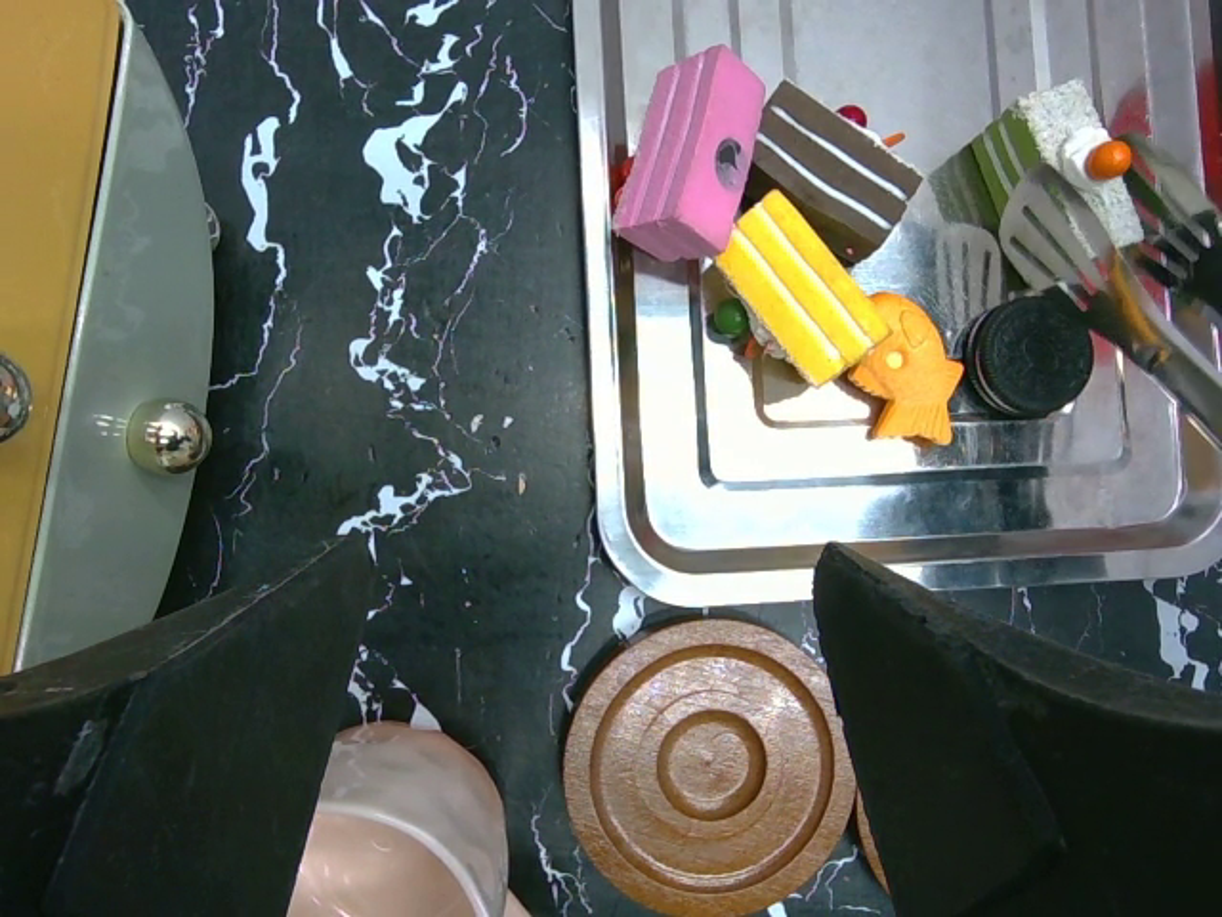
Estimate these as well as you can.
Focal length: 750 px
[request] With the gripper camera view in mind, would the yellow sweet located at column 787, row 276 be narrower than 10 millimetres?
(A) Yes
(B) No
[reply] B
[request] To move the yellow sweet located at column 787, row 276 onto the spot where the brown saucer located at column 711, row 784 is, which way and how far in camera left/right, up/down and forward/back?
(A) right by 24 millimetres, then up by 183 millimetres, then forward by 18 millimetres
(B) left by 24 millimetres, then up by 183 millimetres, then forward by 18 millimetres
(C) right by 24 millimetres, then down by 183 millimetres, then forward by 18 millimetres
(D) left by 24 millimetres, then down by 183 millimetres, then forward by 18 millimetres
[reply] D
